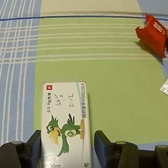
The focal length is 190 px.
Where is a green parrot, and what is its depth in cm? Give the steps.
Pixel: (70, 133)
Opposite edges: (50, 138), (83, 123)
Apparent size = √((83 − 50)² + (138 − 123)²) = 36 px
Actual size ≈ 2.8 cm
Distance = focal length × actual size ÷ apparent size = 190 × 2.8 ÷ 36 = 14.8 cm
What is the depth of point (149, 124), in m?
0.174
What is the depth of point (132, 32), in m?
0.230
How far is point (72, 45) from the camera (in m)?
0.220
